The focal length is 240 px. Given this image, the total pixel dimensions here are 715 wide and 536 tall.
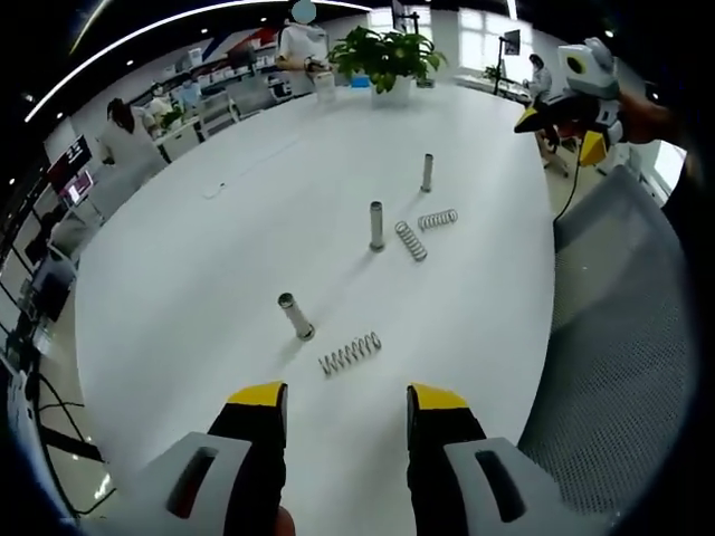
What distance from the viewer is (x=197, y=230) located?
13.05 inches

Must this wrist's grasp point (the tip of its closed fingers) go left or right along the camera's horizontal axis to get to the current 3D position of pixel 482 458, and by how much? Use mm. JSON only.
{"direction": "right", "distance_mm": 38}

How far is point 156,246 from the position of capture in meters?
0.33

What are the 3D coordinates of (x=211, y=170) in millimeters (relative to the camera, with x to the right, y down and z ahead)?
(-367, -283, 495)

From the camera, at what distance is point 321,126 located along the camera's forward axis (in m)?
0.57

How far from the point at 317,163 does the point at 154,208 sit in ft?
1.48

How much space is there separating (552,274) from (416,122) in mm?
544

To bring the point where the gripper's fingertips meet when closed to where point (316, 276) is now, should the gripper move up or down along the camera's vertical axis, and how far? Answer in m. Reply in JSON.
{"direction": "up", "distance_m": 0.060}

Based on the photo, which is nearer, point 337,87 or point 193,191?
point 193,191

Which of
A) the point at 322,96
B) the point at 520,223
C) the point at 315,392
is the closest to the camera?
the point at 315,392

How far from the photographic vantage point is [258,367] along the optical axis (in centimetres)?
19.2

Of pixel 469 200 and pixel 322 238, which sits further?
pixel 469 200

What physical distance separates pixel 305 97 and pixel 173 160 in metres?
1.97

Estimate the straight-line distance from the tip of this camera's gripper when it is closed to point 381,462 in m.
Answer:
0.08

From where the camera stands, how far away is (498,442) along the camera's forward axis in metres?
0.05

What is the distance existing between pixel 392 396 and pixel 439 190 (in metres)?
0.29

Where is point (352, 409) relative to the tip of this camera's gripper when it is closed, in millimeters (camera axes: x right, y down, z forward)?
(-3, 44, 50)

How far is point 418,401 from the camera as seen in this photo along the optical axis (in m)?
0.09

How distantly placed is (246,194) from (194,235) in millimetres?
115

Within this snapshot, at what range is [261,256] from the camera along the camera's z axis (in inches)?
10.77

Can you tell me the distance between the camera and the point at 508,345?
17.7 cm

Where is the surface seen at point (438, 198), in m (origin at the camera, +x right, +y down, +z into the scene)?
(0.124, -0.114, 0.309)

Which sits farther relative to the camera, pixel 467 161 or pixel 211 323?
pixel 467 161

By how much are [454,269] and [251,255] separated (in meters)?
0.24

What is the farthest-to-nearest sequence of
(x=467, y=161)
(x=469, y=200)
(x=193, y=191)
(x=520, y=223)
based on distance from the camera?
(x=193, y=191)
(x=467, y=161)
(x=469, y=200)
(x=520, y=223)

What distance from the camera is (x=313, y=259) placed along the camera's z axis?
0.857 feet

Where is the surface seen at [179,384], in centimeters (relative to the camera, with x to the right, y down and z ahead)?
(-18.1, 11.2, 18.2)
